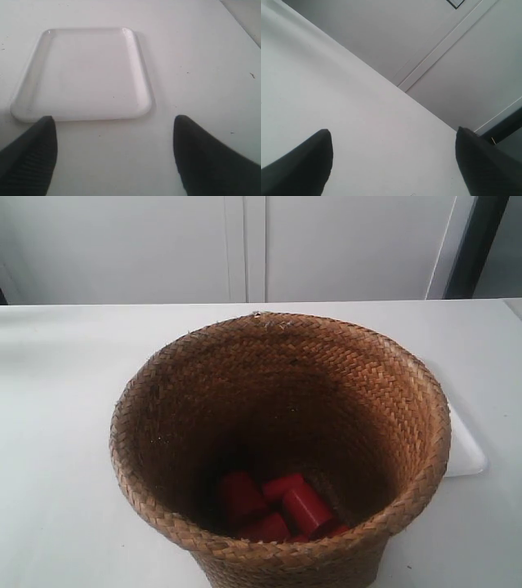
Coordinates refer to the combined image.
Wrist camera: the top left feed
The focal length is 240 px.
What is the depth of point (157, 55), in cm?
44.8
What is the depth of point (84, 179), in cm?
25.2
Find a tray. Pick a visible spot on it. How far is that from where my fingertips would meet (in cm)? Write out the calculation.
Where the fingertips would meet: pixel (115, 137), depth ~ 12.0 cm
Tray: pixel (85, 74), depth ~ 39.8 cm
Ahead = object depth - fingertip depth = 39.8 - 12.0 = 27.8 cm
Right of the fingertips ~ -4.7 cm
Down from the fingertips ~ -2.5 cm
Total distance = sqrt(ahead**2 + right**2 + down**2) = sqrt(27.8**2 + (-4.7)**2 + (-2.5)**2) = 28.3 cm
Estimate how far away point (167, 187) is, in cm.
24.6
